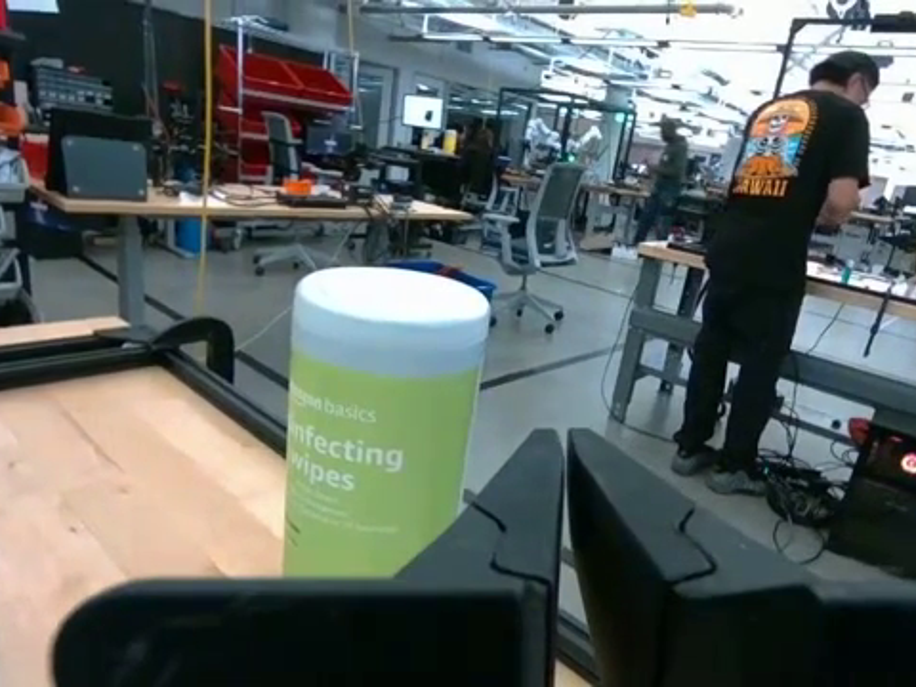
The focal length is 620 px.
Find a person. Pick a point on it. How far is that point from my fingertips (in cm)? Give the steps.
Where the fingertips would meet: pixel (561, 450), depth ~ 10.9 cm
Person: pixel (775, 249), depth ~ 196.9 cm
Ahead = object depth - fingertip depth = 196.9 - 10.9 = 186.0 cm
Right of the fingertips ~ 87.0 cm
Down from the fingertips ~ -33.0 cm
Distance = sqrt(ahead**2 + right**2 + down**2) = sqrt(186.0**2 + 87.0**2 + (-33.0)**2) = 208.0 cm
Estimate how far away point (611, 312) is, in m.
4.601
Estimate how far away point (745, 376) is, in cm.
214.6
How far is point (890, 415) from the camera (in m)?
2.036
